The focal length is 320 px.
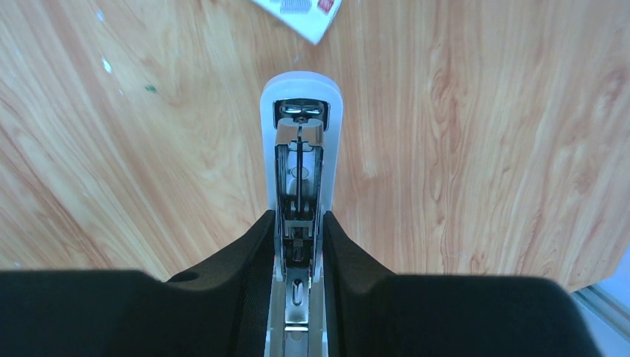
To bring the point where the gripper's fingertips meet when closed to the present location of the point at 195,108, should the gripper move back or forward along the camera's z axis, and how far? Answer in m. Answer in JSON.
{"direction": "forward", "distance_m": 0.061}

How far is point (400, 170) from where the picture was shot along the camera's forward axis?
0.285 m

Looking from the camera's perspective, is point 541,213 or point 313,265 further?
point 541,213

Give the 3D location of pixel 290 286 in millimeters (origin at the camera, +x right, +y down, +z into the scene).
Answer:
(-9, 45, 131)

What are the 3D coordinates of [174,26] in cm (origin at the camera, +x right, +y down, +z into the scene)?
(-7.9, -8.7, 18.3)

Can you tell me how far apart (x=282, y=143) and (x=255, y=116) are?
0.402 feet

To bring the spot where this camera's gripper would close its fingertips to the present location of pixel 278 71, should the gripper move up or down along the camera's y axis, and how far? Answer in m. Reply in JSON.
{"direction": "up", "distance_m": 0.089}

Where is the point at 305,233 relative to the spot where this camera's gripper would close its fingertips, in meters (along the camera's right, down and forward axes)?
(0.003, 0.003, -0.024)

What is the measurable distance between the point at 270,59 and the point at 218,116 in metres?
0.052

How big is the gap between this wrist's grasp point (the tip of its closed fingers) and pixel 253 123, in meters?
0.102

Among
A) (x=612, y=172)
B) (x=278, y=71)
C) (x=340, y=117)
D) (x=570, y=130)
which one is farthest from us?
(x=612, y=172)

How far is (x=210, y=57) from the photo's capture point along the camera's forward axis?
197 millimetres

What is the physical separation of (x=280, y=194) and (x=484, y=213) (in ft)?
1.007

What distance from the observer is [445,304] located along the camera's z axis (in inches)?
1.24

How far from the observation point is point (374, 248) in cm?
32.8

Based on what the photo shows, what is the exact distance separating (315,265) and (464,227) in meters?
0.280

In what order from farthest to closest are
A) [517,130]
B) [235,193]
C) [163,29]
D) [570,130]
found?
[570,130]
[517,130]
[235,193]
[163,29]

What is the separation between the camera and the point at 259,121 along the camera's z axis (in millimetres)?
227

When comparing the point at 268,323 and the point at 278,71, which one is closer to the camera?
the point at 268,323

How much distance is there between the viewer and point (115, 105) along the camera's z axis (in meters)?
0.195

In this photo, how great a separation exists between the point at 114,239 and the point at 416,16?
0.274 meters

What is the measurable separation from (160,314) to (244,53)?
0.187m

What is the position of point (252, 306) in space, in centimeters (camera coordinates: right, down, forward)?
(-1.6, 3.6, 8.7)

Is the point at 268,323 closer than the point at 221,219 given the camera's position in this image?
Yes

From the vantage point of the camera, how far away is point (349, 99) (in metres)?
0.237

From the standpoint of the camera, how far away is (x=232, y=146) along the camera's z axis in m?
0.230

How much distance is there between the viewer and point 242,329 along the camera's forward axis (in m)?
0.074
